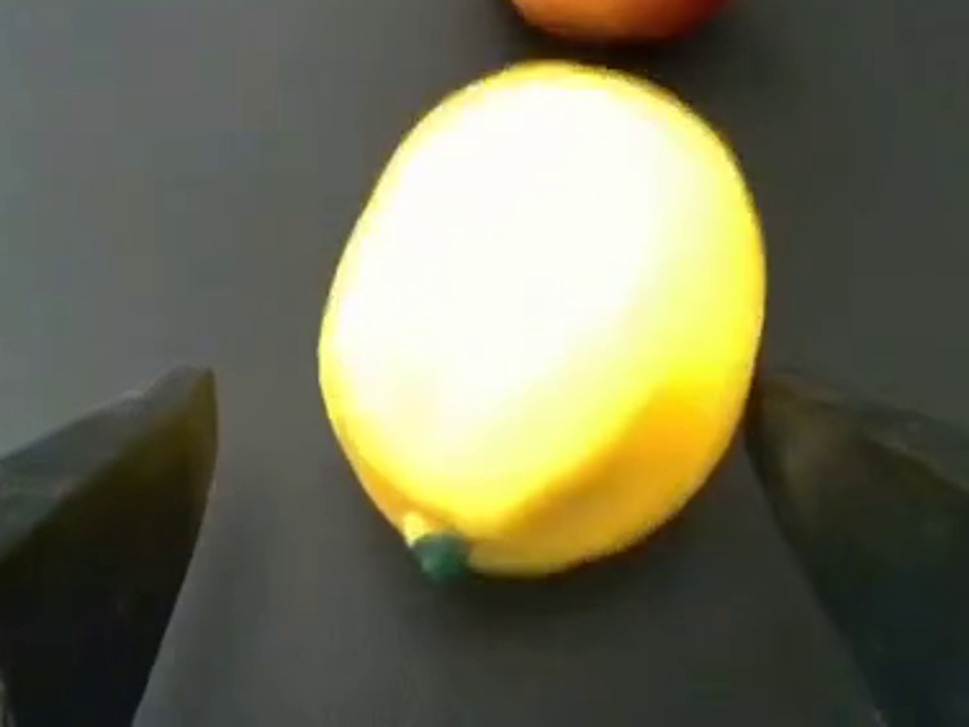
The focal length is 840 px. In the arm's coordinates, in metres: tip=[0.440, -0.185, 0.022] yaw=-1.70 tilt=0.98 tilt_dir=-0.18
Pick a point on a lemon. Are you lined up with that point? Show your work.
Lemon: pixel (551, 317)
Where the gripper would land if lowered straight down: (484, 418)
Offset right in the image ~ 0.003 m
Offset up in the image ~ 0.000 m
Image right, in the arm's axes = (cos(yaw), sin(yaw)) = (cos(-1.70), sin(-1.70)) = (-0.129, -0.992)
Image up, in the arm's axes = (-sin(yaw), cos(yaw)) = (0.992, -0.129)
Move = offset right * image right + offset up * image up = 0.003 * (-0.129, -0.992) + 0.000 * (0.992, -0.129) = (0.000, -0.003) m
Target = tip + move = (0.440, -0.185) + (0.000, -0.003) = (0.440, -0.188) m
Length of the move = sqrt(0.000**2 + (-0.003)**2) = 0.003 m
Lined up (within 0.02 m)? 0.003 < 0.02, so yes
